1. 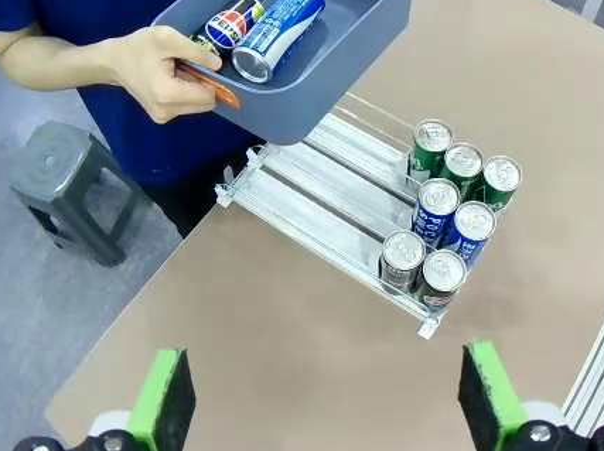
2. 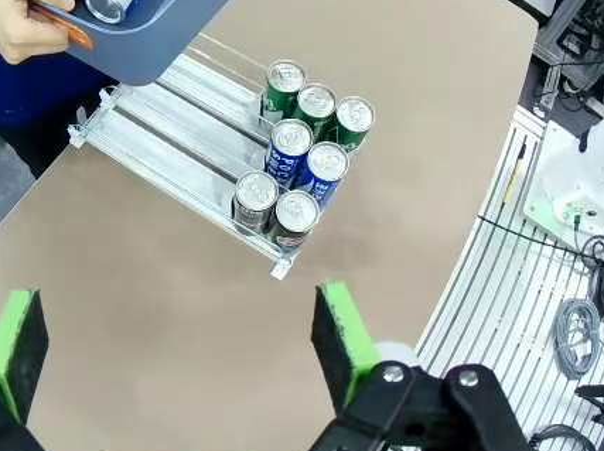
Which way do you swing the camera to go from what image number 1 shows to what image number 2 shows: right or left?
right

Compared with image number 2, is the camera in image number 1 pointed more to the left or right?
left

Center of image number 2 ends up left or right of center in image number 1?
right

